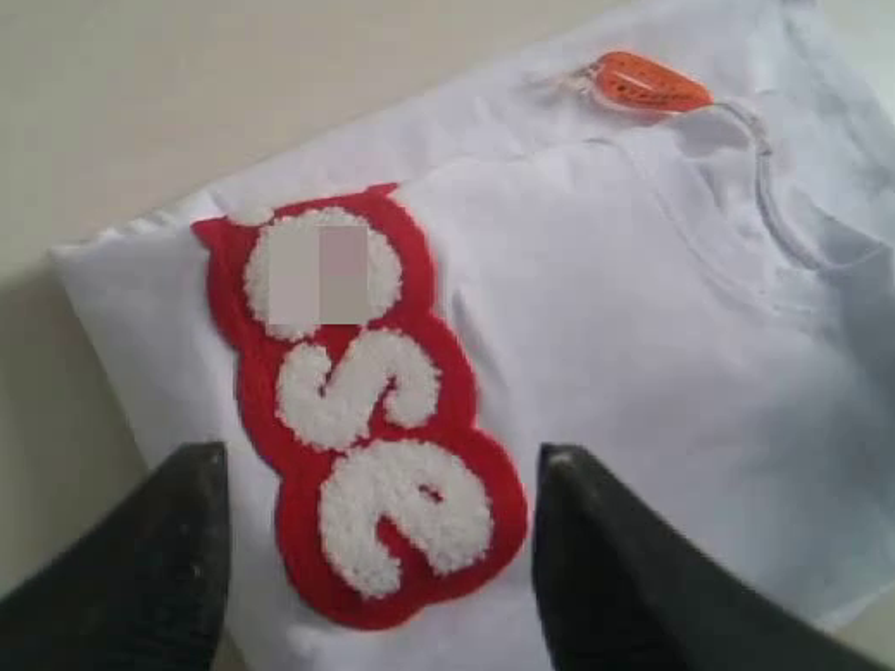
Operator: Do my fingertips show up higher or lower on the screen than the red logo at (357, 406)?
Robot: Lower.
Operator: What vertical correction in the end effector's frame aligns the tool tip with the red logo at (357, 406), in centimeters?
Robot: Down: 5 centimeters.
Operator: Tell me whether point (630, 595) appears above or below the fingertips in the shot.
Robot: Below.
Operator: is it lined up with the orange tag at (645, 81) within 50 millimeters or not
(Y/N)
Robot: N.
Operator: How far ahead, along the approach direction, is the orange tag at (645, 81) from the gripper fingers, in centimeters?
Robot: 26 centimeters.
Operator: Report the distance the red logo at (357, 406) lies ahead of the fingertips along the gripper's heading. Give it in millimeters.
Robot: 115 millimeters.
